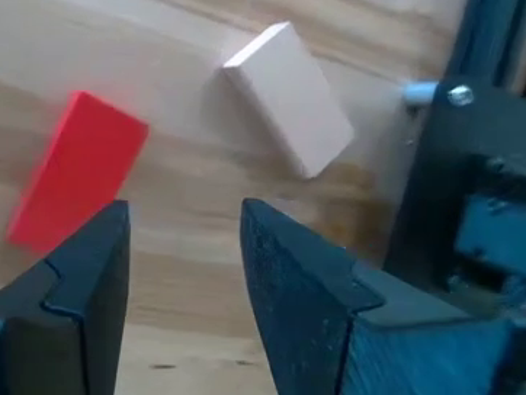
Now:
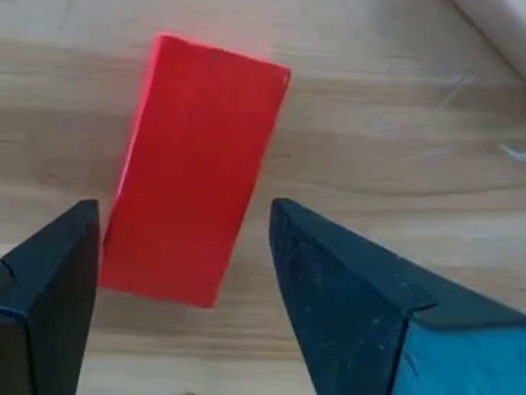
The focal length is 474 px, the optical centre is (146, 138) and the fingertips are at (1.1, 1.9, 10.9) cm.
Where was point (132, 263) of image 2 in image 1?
[34, 228]
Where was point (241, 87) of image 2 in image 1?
[122, 132]
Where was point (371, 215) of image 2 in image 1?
[187, 225]
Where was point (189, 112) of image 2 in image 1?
[89, 142]
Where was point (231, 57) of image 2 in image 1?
[119, 113]
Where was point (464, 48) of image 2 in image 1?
[246, 130]
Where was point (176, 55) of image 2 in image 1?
[87, 106]
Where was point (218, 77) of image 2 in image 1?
[110, 124]
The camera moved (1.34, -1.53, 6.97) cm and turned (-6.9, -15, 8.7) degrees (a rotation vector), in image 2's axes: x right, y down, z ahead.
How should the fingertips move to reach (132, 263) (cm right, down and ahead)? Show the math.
In image 1: (34, 228)
Lens distortion: small
Without the rotation = (34, 228) rotated by (6.9, 15, -8.7) degrees = (171, 174)
Disparity in y = 174 − 263 = -89 px
Pixels from centre = 174 − 138 = 36 px
Depth = (focal length × move down − pixels from centre × move ahead) / disparity = (474 × (-1.53) − 36 × 6.97) / (-89) = (-725.22 − 250.92) / (-89) = -976.14 / (-89) = 11.0 cm
Right of the camera = (x − centre x) × depth / focal length = (132 − 146) × 11.0 / 474 = -0.3 cm
Down from the camera = (y − centre y) × depth / focal length = (263 − 138) × 11.0 / 474 = 2.9 cm
From the fingertips = (right, down, depth) − fingertips = (-0.3, 2.9, 11.0) − (1.1, 1.9, 10.9) = (-1.4, 1.0, 0.1) cm
Would the fingertips close on that exact spot? maybe
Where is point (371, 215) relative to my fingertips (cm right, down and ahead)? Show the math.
In image 1: (187, 225)
Lens distortion: small
Without the rotation = (187, 225) rotated by (6.9, 15, -8.7) degrees = (325, 153)
Disparity in y = 153 − 215 = -62 px
Pixels from centre = 153 − 138 = 15 px
Depth = (focal length × move down − pixels from centre × move ahead) / disparity = (474 × (-1.53) − 15 × 6.97) / (-62) = (-725.22 − 104.55) / (-62) = -829.77 / (-62) = 13.4 cm
Right of the camera = (x − centre x) × depth / focal length = (371 − 146) × 13.4 / 474 = 6.4 cm
Down from the camera = (y − centre y) × depth / focal length = (215 − 138) × 13.4 / 474 = 2.2 cm
From the fingertips = (right, down, depth) − fingertips = (6.4, 2.2, 13.4) − (1.1, 1.9, 10.9) = (5.3, 0.3, 2.5) cm
Would the fingertips close on that exact spot? no
